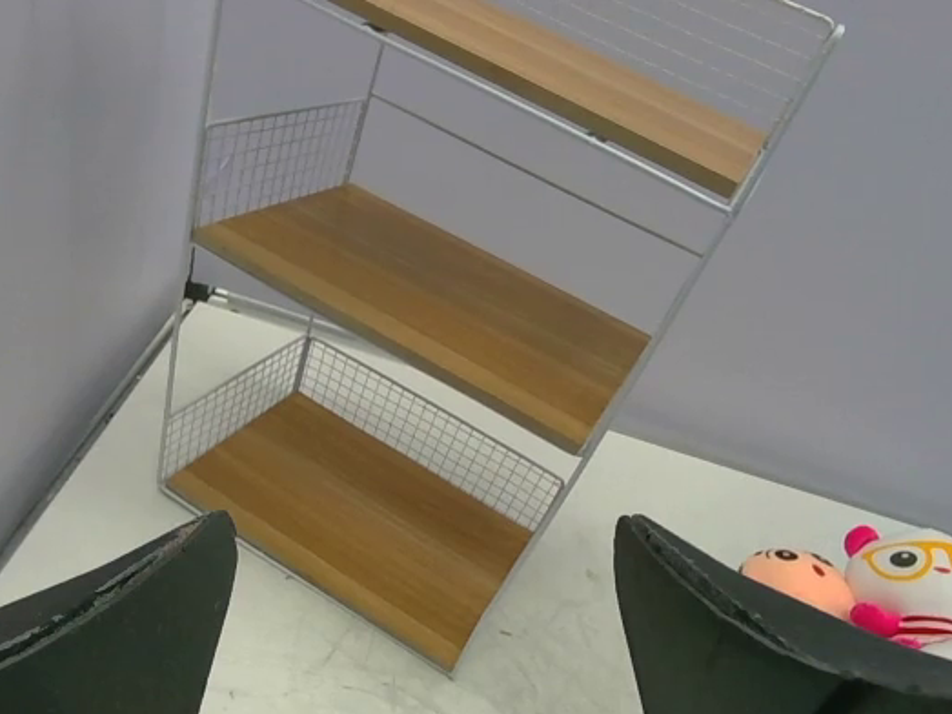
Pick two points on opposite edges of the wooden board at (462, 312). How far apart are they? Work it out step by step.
Real size: about 28.1 cm
Endpoints: (274, 208), (612, 395)
Apparent size = sqrt((612 - 274)^2 + (395 - 208)^2) = 386 px
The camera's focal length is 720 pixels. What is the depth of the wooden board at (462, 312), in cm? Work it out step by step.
Depth = focal length * real size / apparent size = 720 * 28.1 / 386 = 52.4 cm
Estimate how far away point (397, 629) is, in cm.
57.2
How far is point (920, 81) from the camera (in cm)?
68.5
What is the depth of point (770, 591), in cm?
10.1
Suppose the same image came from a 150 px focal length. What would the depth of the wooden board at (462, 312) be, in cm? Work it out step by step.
Depth = focal length * real size / apparent size = 150 * 28.1 / 386 = 10.9 cm
